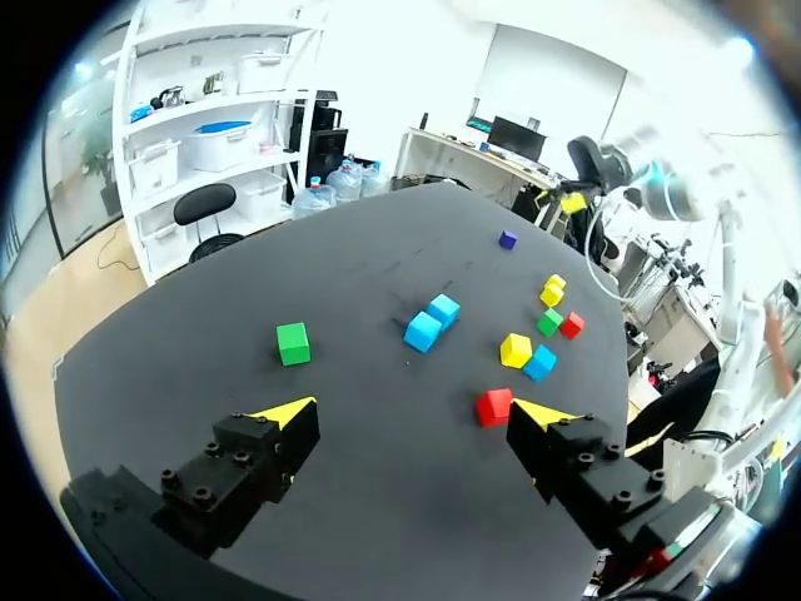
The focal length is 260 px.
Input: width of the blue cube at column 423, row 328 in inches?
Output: 1.3
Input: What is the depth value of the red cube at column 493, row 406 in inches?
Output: 9.4
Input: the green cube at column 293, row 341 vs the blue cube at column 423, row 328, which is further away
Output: blue cube
